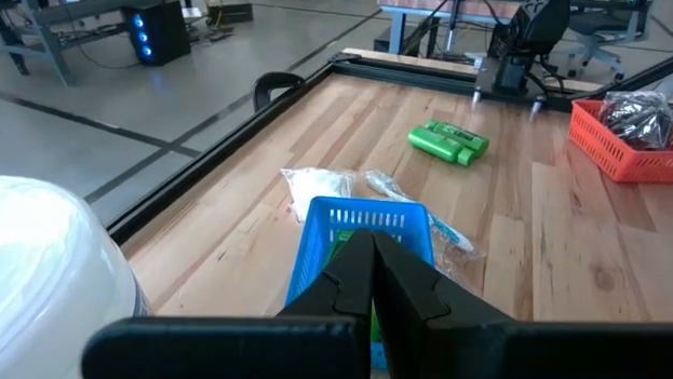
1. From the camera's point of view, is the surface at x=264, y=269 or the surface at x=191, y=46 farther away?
surface at x=191, y=46
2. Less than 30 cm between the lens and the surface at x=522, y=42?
nope
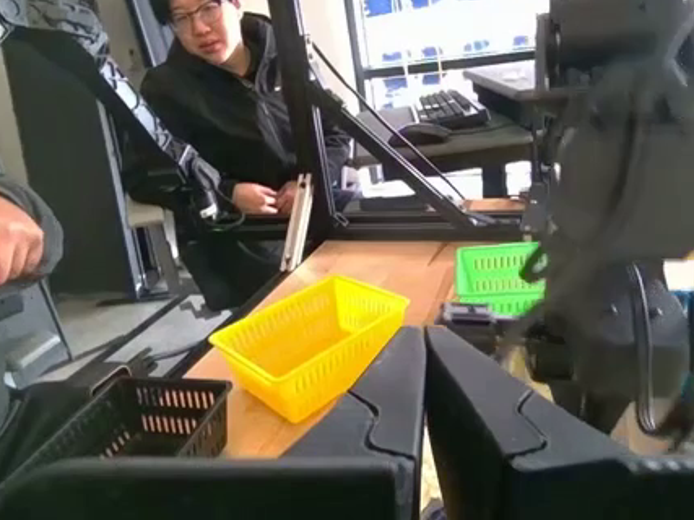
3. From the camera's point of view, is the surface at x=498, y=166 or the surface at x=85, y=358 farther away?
surface at x=85, y=358
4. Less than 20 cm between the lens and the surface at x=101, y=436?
nope
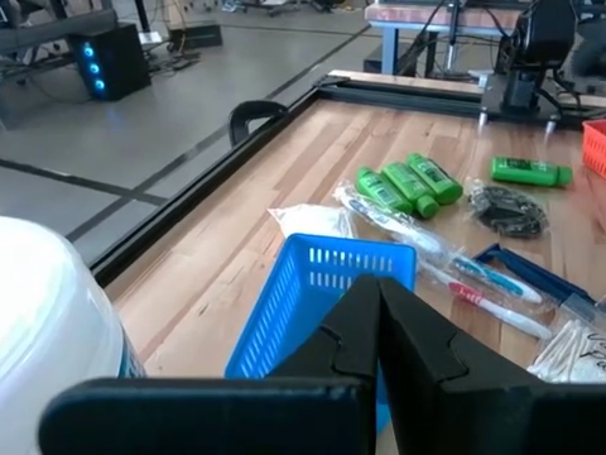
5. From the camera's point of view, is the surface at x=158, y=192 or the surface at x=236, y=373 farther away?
surface at x=158, y=192
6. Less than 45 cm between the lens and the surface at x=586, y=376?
yep
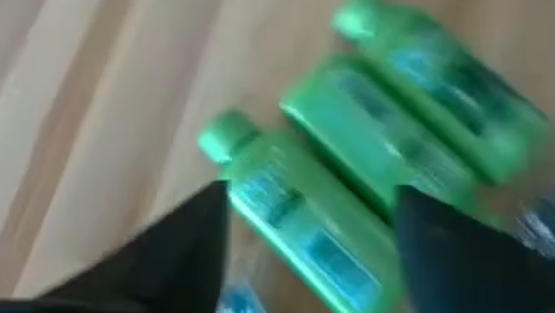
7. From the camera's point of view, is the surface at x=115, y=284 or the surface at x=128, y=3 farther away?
surface at x=128, y=3
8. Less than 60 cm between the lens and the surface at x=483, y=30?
yep
